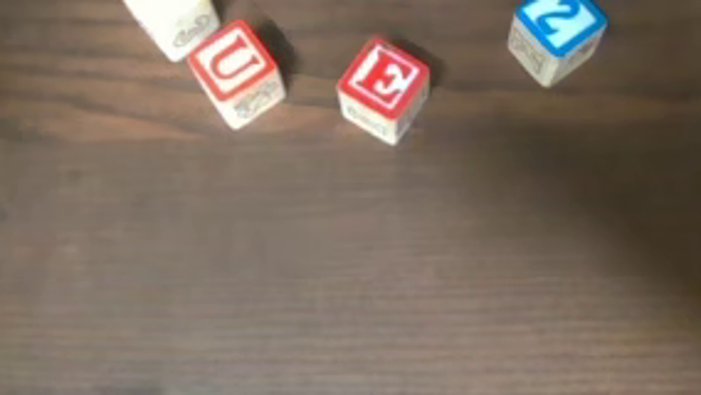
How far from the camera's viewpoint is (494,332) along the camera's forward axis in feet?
1.121

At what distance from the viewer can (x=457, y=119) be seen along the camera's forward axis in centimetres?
37.2

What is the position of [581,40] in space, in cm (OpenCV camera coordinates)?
(9.9, -6.7, 34.6)

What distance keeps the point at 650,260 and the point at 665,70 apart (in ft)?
0.301

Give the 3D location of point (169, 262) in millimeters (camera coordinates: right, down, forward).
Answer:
(-81, 30, 360)

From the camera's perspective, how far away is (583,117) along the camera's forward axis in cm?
36.9

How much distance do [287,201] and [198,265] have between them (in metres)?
0.049

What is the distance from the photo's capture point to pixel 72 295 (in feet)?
1.177

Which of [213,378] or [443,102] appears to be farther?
[443,102]

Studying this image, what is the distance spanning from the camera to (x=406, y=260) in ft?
1.161

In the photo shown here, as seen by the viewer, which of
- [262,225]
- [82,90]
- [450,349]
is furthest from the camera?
[82,90]

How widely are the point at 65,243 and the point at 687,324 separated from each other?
0.278 meters

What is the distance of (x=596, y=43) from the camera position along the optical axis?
0.362m

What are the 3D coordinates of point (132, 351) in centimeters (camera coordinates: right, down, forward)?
(-9.5, 6.8, 35.0)

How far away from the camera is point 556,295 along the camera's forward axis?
34.5 centimetres

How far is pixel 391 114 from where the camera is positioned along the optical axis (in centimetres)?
34.1

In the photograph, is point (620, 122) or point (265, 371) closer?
point (265, 371)

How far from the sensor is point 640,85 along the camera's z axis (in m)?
0.372

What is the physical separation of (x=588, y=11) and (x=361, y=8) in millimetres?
107

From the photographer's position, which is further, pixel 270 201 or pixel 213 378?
pixel 270 201

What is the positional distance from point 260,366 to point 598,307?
0.486ft

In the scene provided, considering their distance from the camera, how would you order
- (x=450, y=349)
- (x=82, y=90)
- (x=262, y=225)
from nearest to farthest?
(x=450, y=349) → (x=262, y=225) → (x=82, y=90)

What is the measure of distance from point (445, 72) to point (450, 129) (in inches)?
1.13
